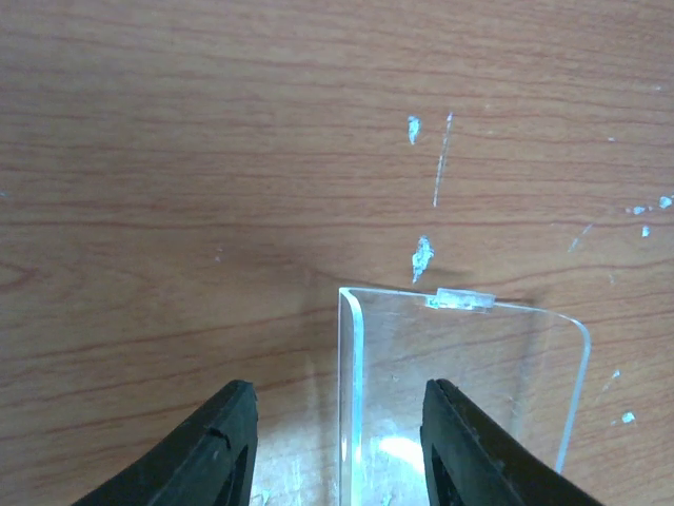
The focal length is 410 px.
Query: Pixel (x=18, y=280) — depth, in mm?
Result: approximately 88 mm
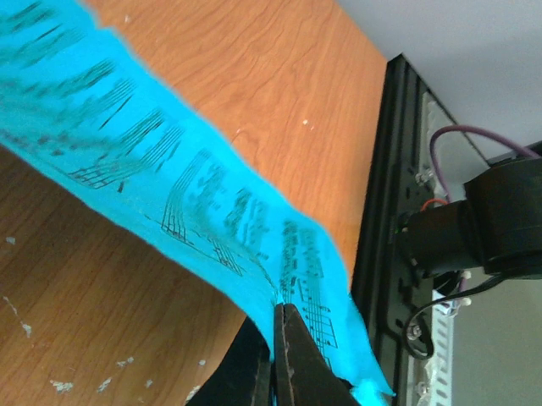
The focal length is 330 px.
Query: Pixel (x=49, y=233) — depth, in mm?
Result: approximately 159 mm
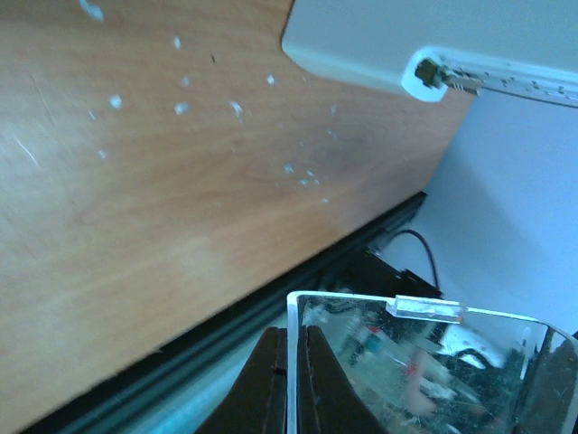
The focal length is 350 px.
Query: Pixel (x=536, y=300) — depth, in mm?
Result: approximately 672 mm
